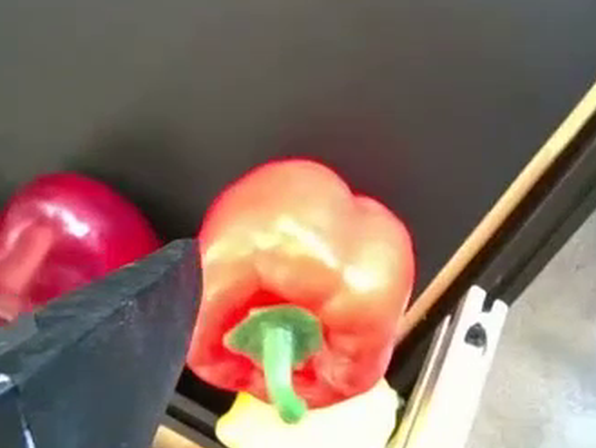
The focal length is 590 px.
the dark red apple side relative to gripper (left/right)	left
fingertip-to-red pepper lateral offset (mm; use signs: + is right)	-22
the red pepper range from camera (mm)	160
gripper lateral delta to the lemon (mm; count right as positive)	-25
the lemon vertical offset from gripper line, tool frame (mm; count down as positive)	107
sensor-to-lemon distance (mm)	208
